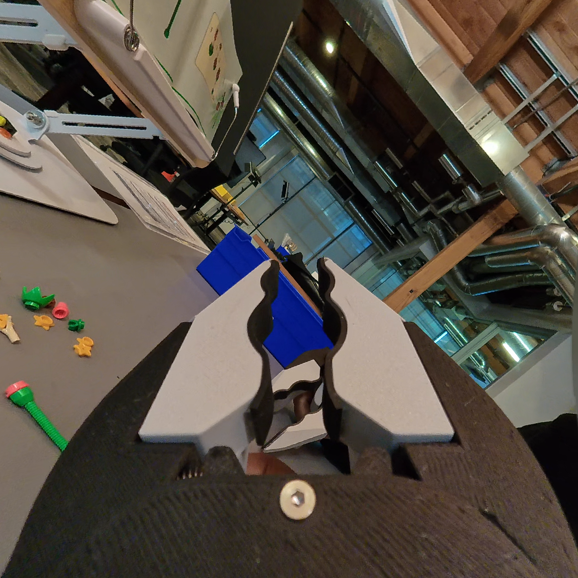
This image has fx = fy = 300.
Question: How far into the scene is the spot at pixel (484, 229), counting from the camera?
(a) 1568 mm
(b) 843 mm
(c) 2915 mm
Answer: (c) 2915 mm

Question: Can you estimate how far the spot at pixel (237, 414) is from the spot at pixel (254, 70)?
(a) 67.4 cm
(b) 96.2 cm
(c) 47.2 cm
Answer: (c) 47.2 cm

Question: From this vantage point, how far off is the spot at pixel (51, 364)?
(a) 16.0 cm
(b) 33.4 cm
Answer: (a) 16.0 cm

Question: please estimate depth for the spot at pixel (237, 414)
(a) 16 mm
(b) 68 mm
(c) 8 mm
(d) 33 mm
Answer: (b) 68 mm

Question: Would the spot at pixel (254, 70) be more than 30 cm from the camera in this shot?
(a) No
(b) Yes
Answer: (b) Yes

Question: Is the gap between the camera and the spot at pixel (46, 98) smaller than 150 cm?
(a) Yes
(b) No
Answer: (b) No

